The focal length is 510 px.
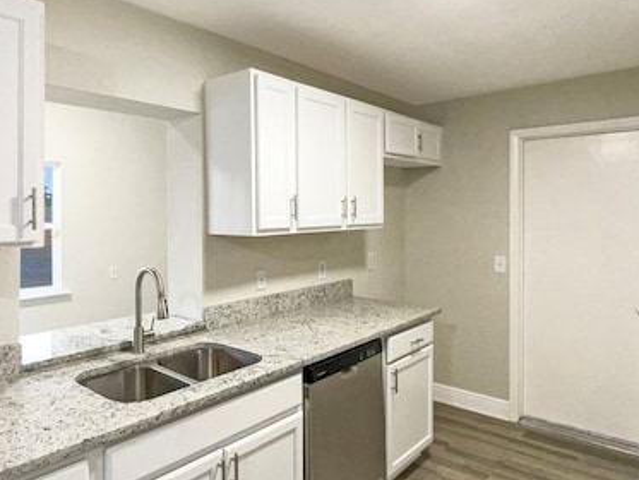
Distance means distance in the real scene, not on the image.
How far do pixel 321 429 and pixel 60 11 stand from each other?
1972 millimetres

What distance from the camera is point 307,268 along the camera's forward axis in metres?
3.34

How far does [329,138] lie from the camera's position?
291cm

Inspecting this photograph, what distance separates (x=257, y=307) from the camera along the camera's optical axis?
2.87 m

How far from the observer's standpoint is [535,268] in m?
3.88

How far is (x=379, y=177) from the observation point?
3357 mm

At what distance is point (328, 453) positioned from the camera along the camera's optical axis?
7.16 feet

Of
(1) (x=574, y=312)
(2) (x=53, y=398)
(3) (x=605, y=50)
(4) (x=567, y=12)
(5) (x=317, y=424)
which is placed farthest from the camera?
(1) (x=574, y=312)

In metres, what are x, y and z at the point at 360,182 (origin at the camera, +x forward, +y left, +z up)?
(3.18, -0.23, 0.33)

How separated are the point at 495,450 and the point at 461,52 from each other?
2.44 meters

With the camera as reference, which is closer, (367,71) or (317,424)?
(317,424)

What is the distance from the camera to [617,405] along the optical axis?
356 cm

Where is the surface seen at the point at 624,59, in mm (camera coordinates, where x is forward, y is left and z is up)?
(3282, -1707, 1004)

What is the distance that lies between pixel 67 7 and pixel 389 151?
208 centimetres

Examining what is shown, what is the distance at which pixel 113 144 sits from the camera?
4.55 meters

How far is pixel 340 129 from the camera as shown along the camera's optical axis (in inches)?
118

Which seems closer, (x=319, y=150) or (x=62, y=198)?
(x=319, y=150)

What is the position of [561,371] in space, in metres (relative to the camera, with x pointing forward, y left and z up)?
(3.78, -1.68, -0.94)

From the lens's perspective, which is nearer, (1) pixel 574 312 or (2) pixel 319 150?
(2) pixel 319 150

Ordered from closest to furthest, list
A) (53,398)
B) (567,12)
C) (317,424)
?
1. (53,398)
2. (317,424)
3. (567,12)

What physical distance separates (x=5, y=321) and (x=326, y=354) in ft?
4.12

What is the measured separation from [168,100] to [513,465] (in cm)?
287

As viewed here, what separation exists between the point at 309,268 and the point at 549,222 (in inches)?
68.6
